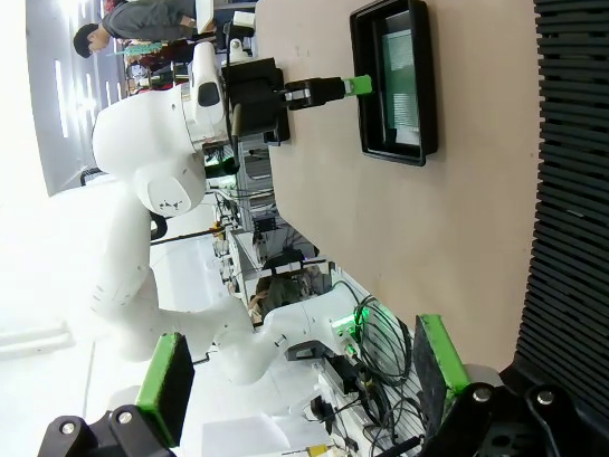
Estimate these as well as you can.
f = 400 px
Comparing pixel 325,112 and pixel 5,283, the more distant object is pixel 5,283.
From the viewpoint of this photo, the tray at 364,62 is 0.49 metres away.
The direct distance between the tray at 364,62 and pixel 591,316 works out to 0.40 metres.
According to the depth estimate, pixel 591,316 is 0.24 metres from the camera.
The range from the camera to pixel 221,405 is 3.10 metres.
